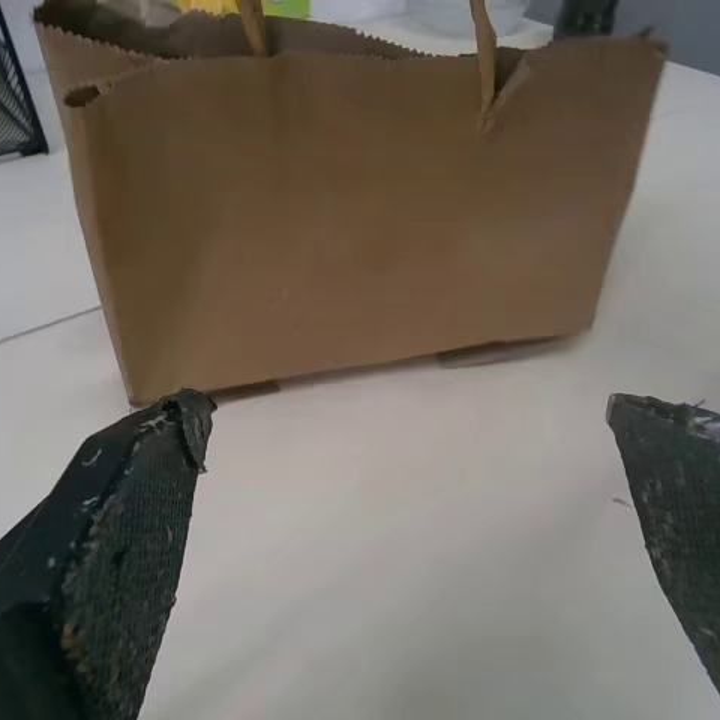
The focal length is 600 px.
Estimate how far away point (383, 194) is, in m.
0.199
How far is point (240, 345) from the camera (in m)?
0.226
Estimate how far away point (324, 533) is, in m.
0.210
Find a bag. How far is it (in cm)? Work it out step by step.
Position in the image: (309, 195)
Edge pixels: (77, 202), (627, 202)
Apparent span = 627 − 77 = 550 px
True span ≈ 19.4 cm
Depth = focal length × true span ÷ apparent span = 600 × 19.4 ÷ 550 = 21.2 cm
